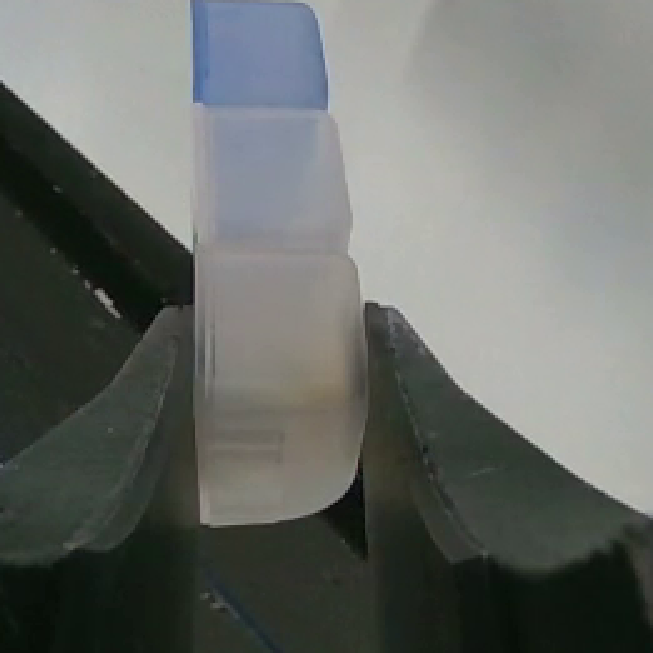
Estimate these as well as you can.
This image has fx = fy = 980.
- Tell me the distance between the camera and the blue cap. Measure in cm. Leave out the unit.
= 16.7
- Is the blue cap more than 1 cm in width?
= yep
